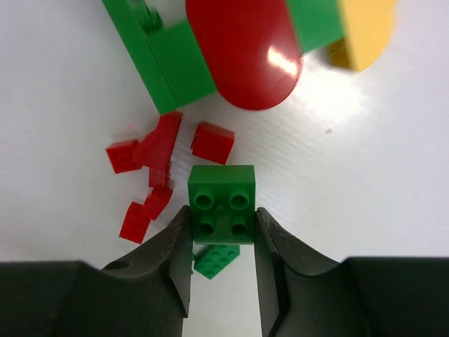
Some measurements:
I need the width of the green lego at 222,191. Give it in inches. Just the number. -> 1.2
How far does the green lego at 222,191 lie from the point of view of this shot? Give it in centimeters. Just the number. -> 12.9
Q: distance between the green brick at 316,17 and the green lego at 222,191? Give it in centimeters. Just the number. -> 8.3
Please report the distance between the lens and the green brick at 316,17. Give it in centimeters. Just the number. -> 10.9
